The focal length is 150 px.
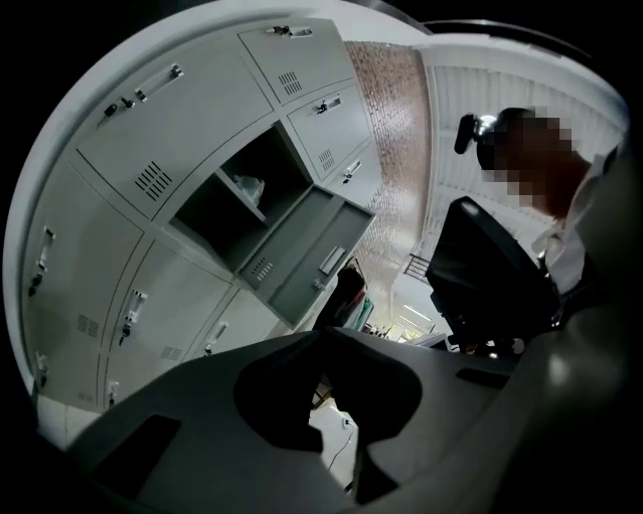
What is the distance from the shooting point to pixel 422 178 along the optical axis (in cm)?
288.7

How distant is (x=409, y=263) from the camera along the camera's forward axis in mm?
4891

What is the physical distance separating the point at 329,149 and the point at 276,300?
1.856ft

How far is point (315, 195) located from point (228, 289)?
1.443 ft

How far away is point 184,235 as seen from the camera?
370 mm

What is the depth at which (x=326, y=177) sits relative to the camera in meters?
0.558

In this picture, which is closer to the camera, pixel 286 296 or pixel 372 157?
pixel 286 296

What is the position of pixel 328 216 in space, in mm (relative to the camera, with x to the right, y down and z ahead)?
(22, -129, 474)

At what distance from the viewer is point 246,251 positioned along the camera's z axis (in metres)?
0.490

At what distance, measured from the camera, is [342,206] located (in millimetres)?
495

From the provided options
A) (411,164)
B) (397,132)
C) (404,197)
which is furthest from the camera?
(404,197)

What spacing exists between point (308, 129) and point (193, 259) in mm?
527

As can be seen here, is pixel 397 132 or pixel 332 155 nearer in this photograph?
pixel 332 155

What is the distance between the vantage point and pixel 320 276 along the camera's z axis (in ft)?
1.405

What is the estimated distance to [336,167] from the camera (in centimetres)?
57.1

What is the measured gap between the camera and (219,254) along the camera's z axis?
52.3cm

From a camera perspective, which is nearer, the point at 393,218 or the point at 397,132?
the point at 397,132

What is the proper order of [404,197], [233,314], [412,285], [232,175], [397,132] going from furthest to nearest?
[412,285], [404,197], [397,132], [232,175], [233,314]

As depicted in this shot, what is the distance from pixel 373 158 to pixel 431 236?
541.2cm

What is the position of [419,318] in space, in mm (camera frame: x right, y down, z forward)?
(2944, 1859, 3948)

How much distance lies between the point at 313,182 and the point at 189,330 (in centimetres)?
67.7

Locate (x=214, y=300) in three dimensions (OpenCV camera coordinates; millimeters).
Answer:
(-344, 140, 423)

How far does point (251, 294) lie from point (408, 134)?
2754 mm
